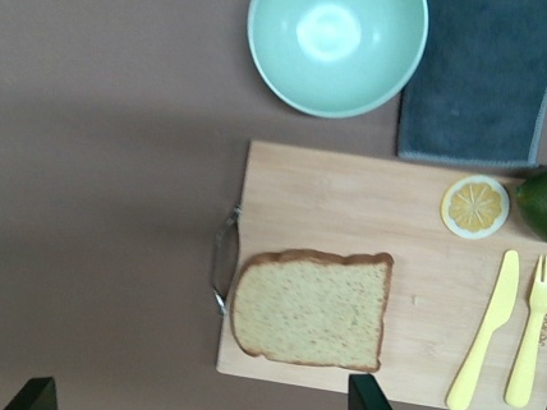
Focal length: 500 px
Operator: How wide is the lemon slice located at x=477, y=201, for grasping purposes (centimeters)? Digits only.
Robot: 5.6
Operator: Estimate the distance from the camera to the lemon slice located at x=477, y=201. Use centimeters. Digits only.
Robot: 43.4
